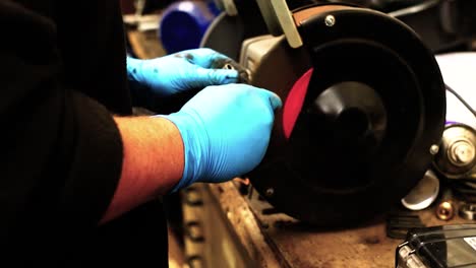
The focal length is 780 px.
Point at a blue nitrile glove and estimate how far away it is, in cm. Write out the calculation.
Location: (225, 131)
Opposite edges: (173, 190), (264, 89)
Span in the image = sqrt((264 - 173)^2 + (190 - 89)^2) = 136 px
True span ≈ 12.0 cm
Depth = focal length * true span / span in the image = 780 * 12.0 / 136 = 68.8 cm
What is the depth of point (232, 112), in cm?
68.9
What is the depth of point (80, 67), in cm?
65.9
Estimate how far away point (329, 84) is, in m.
0.733
